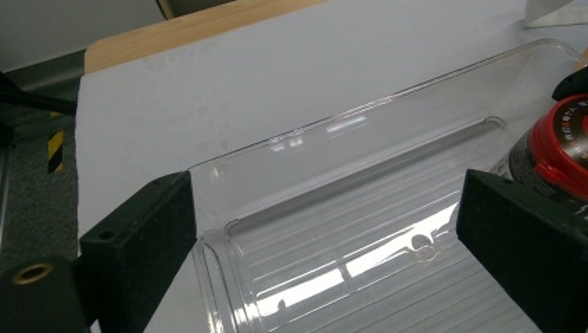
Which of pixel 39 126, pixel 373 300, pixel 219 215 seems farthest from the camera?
pixel 39 126

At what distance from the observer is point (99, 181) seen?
26.2cm

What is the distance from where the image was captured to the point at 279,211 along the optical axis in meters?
0.232

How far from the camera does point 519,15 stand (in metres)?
0.332

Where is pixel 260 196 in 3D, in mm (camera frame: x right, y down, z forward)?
(-27, 24, 240)

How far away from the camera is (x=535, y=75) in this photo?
22.9 centimetres

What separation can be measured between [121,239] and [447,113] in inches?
10.89

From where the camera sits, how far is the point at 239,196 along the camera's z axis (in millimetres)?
242

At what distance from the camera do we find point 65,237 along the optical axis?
3.034 feet

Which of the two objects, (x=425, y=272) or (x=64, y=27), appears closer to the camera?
(x=425, y=272)

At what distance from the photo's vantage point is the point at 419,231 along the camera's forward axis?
215mm

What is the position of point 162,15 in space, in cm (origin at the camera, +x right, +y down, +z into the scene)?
(-56.6, -64.8, 128.7)

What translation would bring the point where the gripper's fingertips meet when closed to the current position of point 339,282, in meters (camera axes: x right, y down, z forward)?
(0.020, 0.070, 0.088)

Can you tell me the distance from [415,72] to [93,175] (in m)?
0.317

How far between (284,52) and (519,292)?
0.309 meters

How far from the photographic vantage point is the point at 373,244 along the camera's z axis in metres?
0.213

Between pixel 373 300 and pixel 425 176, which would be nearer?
pixel 373 300

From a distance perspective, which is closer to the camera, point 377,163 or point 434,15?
point 377,163

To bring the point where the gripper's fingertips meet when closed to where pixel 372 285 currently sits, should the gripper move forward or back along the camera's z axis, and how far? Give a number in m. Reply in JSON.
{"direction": "forward", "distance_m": 0.086}

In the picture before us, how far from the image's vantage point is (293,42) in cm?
33.9

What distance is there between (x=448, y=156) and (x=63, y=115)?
1444 millimetres

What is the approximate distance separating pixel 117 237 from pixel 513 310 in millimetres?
225

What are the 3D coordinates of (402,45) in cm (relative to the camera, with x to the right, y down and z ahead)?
(11.6, -13.1, 32.2)

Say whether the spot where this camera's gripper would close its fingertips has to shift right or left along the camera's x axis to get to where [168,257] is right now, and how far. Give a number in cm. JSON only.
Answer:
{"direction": "left", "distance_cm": 4.3}

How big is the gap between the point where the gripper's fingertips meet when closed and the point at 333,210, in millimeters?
120

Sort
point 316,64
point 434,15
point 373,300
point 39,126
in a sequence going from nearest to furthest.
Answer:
point 373,300, point 316,64, point 434,15, point 39,126

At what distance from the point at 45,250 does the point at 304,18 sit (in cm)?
104.4
